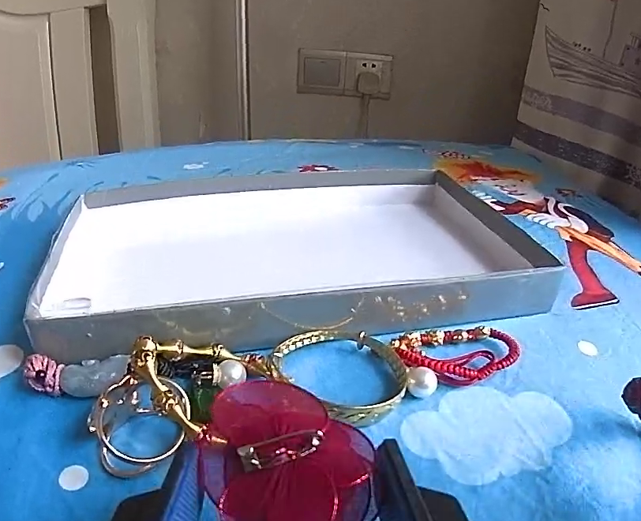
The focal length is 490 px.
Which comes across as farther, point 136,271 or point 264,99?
point 264,99

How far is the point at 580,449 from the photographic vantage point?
7.07 inches

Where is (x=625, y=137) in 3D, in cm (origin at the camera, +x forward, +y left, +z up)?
(58.0, -43.0, 19.0)

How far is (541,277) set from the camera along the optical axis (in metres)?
0.26

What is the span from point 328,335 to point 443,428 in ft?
0.23

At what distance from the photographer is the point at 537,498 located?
158 mm

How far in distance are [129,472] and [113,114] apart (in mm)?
831

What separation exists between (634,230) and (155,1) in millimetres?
829

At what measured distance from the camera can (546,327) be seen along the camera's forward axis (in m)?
0.26

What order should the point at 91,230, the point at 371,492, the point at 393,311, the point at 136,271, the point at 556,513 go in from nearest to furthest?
the point at 371,492 < the point at 556,513 < the point at 393,311 < the point at 136,271 < the point at 91,230

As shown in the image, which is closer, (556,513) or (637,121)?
(556,513)

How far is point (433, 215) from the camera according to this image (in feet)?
1.26

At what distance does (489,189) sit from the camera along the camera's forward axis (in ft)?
1.57

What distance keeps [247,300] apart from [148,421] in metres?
0.07

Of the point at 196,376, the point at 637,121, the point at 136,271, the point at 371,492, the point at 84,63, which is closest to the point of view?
the point at 371,492

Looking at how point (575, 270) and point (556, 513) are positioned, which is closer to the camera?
point (556, 513)

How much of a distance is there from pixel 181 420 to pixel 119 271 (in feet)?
0.48

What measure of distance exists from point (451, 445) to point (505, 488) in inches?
1.16

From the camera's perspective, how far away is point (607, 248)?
0.38 metres

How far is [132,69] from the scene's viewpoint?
2.526 feet

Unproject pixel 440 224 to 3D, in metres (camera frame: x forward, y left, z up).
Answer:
(0.371, -0.093, 0.029)

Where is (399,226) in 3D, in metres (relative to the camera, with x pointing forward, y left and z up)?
(0.361, -0.059, 0.026)

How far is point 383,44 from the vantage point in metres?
0.84
